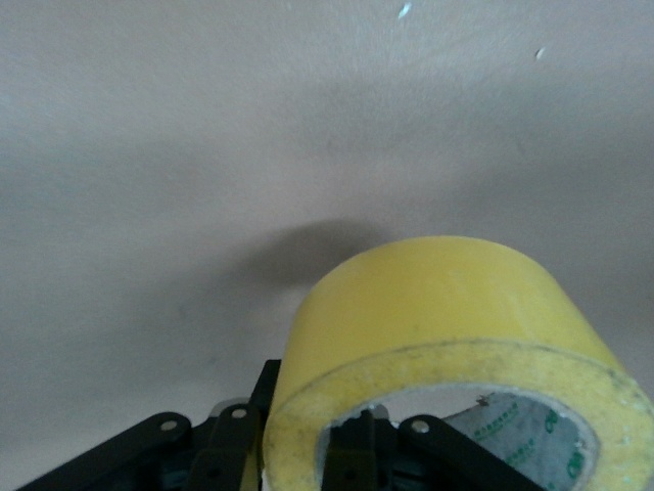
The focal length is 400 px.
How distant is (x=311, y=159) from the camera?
178 mm

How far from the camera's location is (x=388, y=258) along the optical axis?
0.403 ft

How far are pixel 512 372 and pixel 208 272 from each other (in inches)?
5.46

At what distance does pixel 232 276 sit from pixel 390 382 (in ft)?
0.375

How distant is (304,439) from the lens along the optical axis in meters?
0.107

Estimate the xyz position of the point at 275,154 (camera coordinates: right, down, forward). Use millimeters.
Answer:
(-24, -42, 175)

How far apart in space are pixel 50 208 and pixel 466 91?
0.189 m

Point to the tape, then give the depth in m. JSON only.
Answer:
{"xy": [449, 307], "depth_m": 0.098}

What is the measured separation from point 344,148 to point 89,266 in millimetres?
125

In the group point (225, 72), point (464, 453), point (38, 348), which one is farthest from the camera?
point (38, 348)

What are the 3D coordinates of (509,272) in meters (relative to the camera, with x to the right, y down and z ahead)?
(0.052, 0.007, 0.114)

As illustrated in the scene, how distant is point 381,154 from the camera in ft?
0.605

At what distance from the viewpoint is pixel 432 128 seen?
0.607 feet

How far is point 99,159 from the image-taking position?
161 mm

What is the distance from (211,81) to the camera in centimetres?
16.0

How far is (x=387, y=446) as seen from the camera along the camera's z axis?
11.0cm

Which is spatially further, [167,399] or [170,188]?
[167,399]

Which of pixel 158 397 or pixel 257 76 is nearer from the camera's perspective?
pixel 257 76
